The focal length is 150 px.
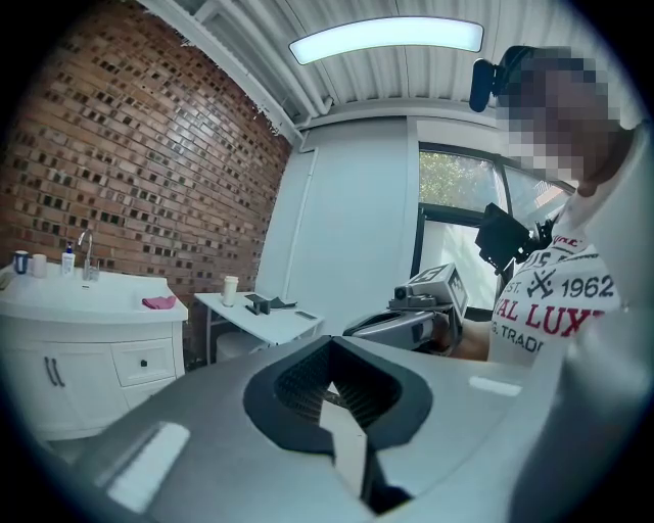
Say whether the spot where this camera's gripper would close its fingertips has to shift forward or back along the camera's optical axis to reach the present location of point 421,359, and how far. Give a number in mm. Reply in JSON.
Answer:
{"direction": "back", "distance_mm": 49}

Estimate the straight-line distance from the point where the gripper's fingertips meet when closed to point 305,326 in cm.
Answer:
83.2

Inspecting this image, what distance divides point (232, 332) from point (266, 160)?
1.742 metres

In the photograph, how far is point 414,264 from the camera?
1224mm

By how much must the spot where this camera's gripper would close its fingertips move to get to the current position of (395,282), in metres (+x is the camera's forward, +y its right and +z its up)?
(0.971, 0.491, -0.117)

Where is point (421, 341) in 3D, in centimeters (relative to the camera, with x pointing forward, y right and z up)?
(15.5, 11.1, -9.9)

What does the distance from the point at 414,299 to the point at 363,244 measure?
1.046 m

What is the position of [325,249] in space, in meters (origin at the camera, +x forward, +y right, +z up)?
(1.326, -0.028, 0.086)

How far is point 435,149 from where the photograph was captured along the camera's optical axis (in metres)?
1.298

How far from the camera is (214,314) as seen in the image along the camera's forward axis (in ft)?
3.359

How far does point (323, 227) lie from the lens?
137.6cm

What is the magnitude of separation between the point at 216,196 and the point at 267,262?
784mm

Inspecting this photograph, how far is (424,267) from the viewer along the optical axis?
125.9 cm

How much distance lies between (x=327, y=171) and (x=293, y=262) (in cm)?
101.8

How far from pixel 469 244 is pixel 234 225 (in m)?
2.185

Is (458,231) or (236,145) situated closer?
(236,145)

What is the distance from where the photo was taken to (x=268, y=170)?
1507 millimetres

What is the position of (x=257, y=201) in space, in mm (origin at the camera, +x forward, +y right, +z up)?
(1440, -736, 595)

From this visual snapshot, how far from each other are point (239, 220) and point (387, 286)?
140.3 cm

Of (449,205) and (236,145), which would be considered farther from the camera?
(449,205)

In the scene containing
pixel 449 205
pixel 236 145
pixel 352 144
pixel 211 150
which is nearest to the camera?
pixel 211 150

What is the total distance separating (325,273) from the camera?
1284 mm

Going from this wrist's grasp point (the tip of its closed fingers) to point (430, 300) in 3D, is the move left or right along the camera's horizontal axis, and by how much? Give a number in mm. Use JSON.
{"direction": "right", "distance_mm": 127}

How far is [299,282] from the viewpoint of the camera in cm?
134.8

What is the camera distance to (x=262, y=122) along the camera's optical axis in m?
1.264

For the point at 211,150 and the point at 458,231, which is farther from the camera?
the point at 458,231

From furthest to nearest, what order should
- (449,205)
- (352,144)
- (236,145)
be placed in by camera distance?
1. (352,144)
2. (449,205)
3. (236,145)
